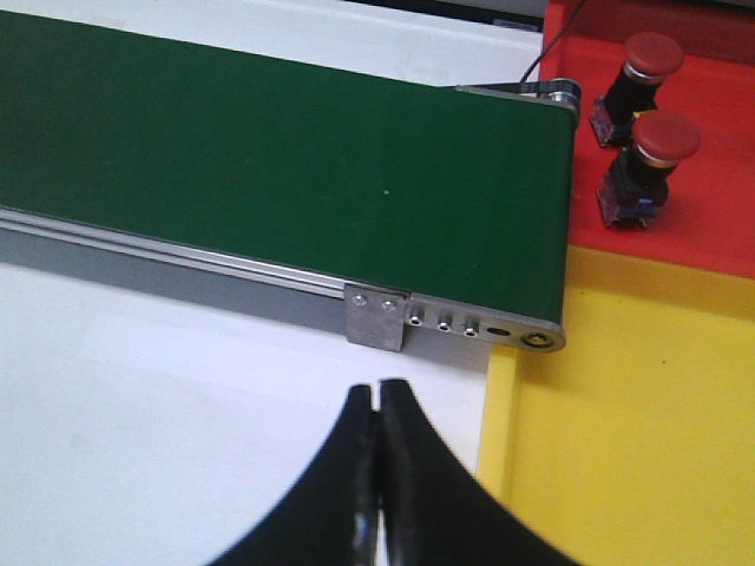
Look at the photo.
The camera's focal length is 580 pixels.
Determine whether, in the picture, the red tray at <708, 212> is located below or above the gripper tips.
The red tray at <708, 212> appears above the gripper tips in the picture.
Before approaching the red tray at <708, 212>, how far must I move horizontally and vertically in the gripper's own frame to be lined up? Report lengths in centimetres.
To center the red tray at <708, 212> on the tool axis, the gripper moves 22.7 cm to the right and 3.5 cm down.
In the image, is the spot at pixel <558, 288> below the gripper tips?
No.
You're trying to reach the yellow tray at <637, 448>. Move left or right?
I'm going with right.
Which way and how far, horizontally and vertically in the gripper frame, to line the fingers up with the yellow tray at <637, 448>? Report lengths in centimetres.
Go 14.1 cm to the right and 13.5 cm down.
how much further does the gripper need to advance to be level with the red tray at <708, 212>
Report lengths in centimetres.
Close to 29.8 cm.
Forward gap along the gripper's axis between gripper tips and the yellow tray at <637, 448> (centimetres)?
Estimated 17.1 cm.
